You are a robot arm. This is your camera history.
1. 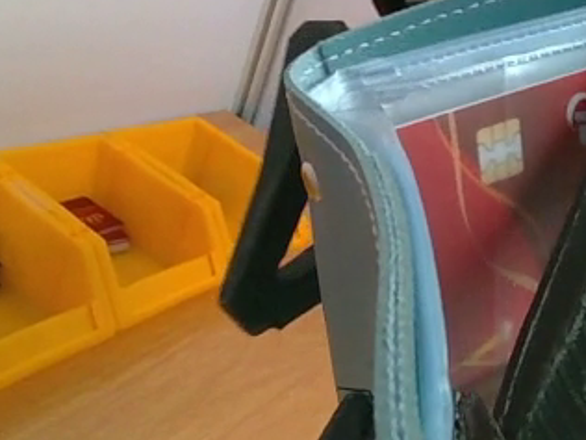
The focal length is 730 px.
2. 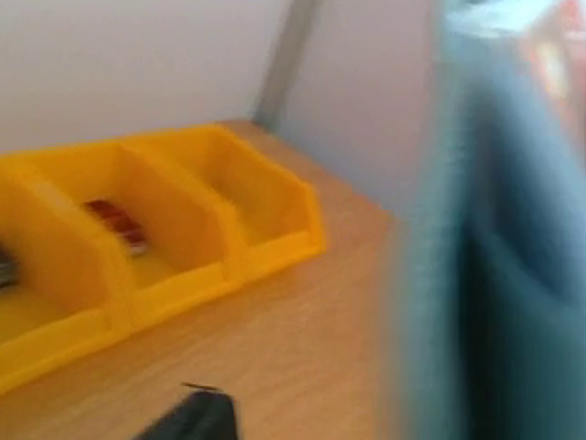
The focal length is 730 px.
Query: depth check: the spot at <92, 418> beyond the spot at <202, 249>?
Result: No.
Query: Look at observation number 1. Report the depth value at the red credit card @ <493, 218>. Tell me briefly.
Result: 12.4 cm or so.
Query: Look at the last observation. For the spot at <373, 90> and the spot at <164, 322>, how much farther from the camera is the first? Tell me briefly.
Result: It's 32.1 cm deeper.
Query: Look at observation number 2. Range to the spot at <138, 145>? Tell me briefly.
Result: 69.5 cm from the camera.
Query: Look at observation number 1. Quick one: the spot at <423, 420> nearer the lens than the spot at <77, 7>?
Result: Yes.
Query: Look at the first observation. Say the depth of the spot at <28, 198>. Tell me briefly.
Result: Looks like 57.3 cm.
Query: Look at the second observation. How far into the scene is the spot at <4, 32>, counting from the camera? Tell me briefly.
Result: I'd say 69.2 cm.
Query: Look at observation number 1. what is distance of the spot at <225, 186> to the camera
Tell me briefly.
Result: I'd estimate 77.0 cm.
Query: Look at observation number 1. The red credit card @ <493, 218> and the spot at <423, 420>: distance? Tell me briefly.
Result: 5.6 cm
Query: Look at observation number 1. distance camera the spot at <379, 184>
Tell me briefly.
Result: Roughly 10.0 cm from the viewpoint.
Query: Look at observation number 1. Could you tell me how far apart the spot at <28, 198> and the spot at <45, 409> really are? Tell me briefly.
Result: Around 15.6 cm.
